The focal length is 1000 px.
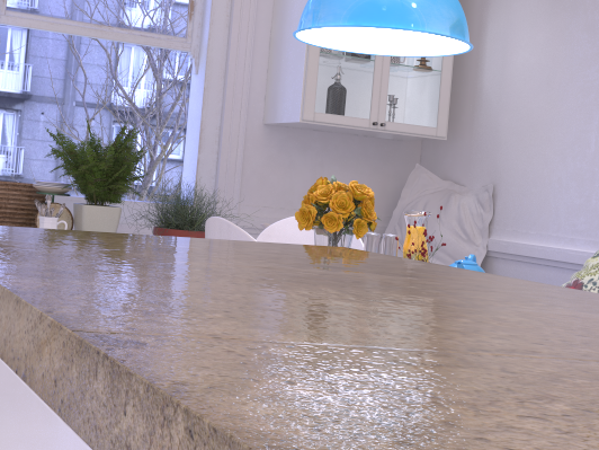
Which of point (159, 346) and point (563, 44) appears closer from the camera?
point (159, 346)

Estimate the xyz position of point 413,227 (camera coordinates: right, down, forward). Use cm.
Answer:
(34, 1, 300)

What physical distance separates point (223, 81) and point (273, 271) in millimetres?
3919

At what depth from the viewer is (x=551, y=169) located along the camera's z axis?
175 inches

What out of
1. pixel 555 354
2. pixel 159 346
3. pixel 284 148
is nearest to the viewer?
pixel 159 346

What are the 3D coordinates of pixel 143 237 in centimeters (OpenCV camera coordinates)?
(-21, 2, 134)

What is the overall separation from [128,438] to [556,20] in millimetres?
4338

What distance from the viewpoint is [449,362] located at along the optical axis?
519 mm

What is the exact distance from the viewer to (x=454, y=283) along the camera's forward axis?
3.39 feet

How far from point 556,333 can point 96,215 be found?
339cm

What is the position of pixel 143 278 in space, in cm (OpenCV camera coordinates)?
(-13, 4, 80)

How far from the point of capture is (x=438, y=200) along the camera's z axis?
4.98 m

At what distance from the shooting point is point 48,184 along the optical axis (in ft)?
13.0

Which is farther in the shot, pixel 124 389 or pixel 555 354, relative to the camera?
pixel 555 354

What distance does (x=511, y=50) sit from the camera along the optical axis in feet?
15.5

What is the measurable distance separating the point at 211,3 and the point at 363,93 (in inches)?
33.7

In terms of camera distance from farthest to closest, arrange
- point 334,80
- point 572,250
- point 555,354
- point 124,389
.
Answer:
1. point 334,80
2. point 572,250
3. point 555,354
4. point 124,389

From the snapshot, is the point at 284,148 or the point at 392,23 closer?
the point at 392,23

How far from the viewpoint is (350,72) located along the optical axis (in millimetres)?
4647

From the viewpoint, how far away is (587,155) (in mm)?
4254

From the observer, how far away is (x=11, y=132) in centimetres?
759

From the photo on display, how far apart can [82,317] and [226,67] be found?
433cm

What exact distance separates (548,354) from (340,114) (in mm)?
4101
